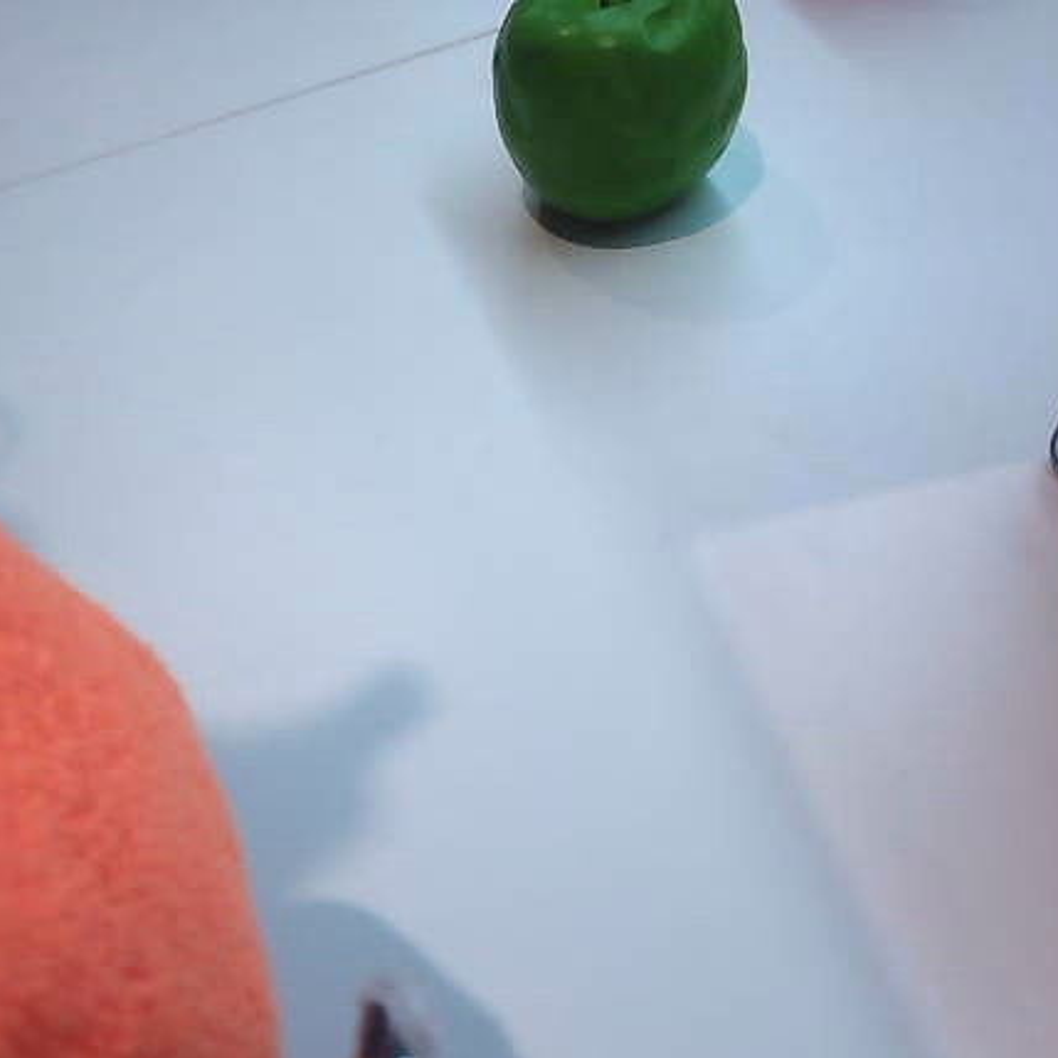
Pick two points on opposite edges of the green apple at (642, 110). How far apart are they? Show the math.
Physical size ~ 7.6 cm
Edges: (496, 110), (741, 110)
Apparent size = 741 - 496 = 245 px
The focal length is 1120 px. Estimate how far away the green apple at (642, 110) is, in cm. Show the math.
Depth = focal length * physical size / apparent size = 1120 * 7.6 / 245 = 34.7 cm
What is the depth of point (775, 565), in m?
0.293
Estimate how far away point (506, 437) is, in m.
0.339
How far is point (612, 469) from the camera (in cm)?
32.3
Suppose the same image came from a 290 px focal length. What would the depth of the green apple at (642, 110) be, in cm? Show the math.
Depth = focal length * physical size / apparent size = 290 * 7.6 / 245 = 9.0 cm
